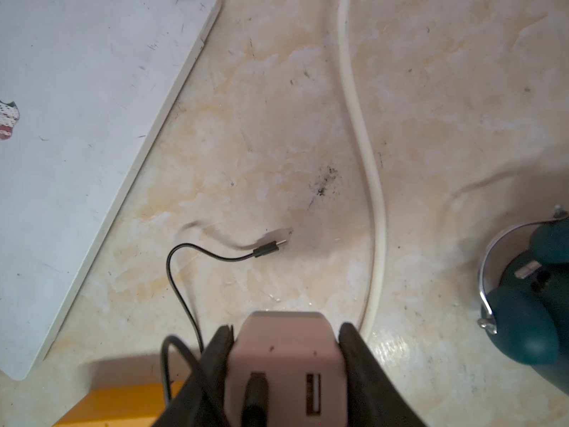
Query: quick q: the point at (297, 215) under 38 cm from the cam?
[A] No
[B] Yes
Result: B
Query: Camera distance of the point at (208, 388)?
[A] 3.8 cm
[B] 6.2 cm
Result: B
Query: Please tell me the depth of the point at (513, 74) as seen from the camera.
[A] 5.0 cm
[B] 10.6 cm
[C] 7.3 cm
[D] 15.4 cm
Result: D
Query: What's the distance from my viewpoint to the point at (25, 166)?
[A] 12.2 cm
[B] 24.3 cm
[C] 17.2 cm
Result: C
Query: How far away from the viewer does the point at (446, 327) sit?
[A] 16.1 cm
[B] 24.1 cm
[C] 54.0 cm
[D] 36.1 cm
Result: A
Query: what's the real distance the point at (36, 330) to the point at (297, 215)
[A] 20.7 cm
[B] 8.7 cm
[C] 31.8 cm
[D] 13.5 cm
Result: A
